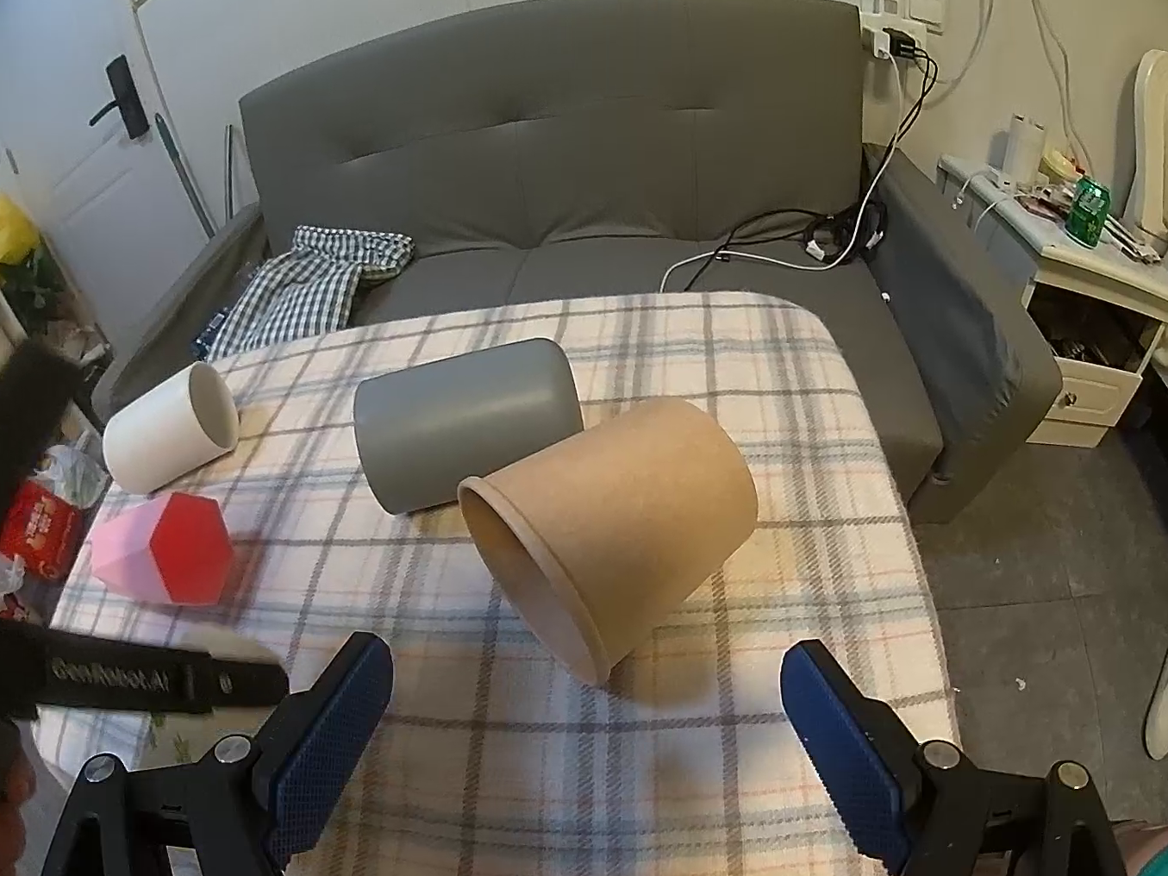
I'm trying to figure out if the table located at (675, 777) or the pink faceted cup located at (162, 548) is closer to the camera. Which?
the table
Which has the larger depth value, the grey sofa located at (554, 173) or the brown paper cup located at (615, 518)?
the grey sofa
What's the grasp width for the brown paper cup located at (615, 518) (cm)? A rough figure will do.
7cm
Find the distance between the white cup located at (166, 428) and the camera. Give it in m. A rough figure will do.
0.27m
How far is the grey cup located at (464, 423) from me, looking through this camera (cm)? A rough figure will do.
23cm
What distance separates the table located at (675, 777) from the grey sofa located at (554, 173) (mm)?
869mm
